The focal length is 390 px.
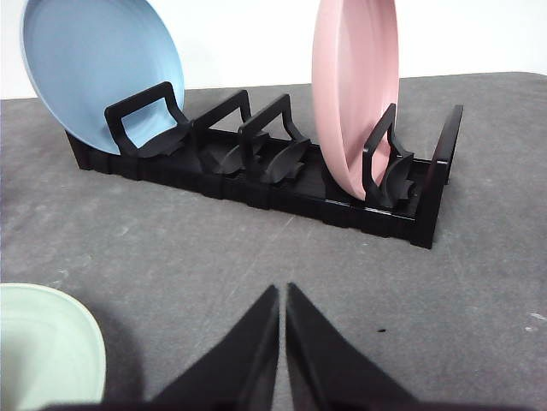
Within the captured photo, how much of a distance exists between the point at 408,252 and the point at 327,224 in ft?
0.24

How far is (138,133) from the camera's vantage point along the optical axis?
1.535 ft

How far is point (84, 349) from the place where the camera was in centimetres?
23.4

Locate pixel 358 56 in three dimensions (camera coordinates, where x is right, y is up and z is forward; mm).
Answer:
(73, 139, 366)

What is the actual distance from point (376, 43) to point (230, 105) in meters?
0.16

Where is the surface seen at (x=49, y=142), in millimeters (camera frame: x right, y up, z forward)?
(-321, 86, 538)

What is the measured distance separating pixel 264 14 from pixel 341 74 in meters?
0.38

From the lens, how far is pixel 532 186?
384 mm

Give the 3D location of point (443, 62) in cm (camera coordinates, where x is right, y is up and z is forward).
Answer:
(28.4, 24.9, 68.0)

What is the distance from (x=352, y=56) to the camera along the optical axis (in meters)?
0.35

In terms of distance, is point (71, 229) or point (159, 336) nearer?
point (159, 336)

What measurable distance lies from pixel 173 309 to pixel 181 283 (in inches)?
0.97

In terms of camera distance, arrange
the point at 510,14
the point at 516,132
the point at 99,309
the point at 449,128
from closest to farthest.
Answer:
the point at 99,309 < the point at 449,128 < the point at 516,132 < the point at 510,14

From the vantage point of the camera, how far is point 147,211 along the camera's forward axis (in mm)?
383

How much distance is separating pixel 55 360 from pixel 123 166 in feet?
0.80

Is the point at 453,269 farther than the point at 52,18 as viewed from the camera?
No

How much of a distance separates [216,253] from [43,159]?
31.5cm

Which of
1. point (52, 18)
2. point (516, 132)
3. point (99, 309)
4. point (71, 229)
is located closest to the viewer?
point (99, 309)

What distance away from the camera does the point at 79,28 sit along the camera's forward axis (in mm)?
417

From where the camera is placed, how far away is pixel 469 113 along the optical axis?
545 mm

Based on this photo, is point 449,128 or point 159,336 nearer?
point 159,336

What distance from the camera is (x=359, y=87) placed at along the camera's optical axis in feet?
1.25

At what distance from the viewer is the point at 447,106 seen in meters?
0.57
